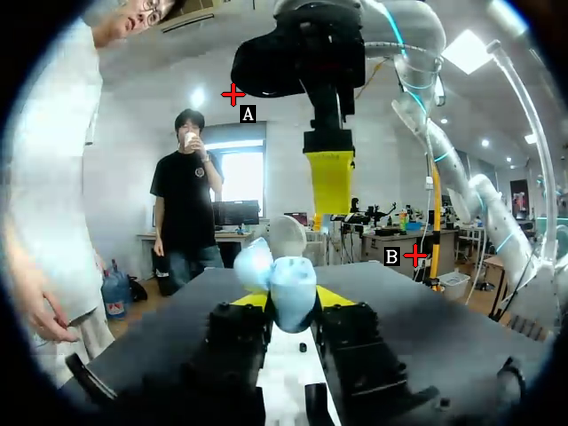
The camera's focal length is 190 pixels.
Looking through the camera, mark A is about 2.01 m away.
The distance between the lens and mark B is 1.44 m.
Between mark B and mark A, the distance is 2.82 m.
